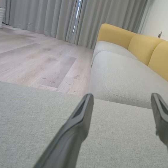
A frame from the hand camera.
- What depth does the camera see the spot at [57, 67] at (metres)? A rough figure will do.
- ~1.79 metres
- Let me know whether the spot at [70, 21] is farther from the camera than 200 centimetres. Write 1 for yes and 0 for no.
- 1
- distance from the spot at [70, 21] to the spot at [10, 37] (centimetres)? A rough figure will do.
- ~143 centimetres
